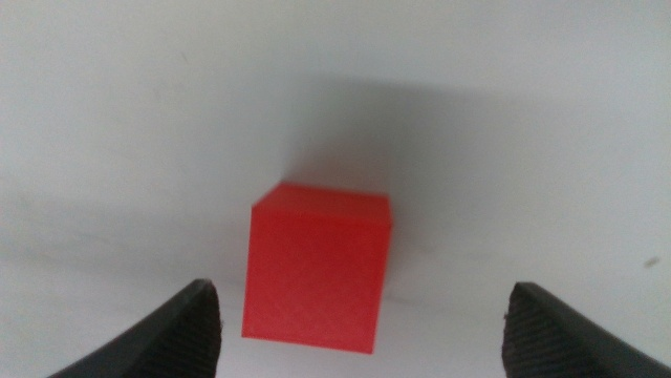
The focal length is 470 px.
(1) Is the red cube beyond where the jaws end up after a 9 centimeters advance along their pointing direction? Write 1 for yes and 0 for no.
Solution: 0
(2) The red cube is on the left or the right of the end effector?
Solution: left
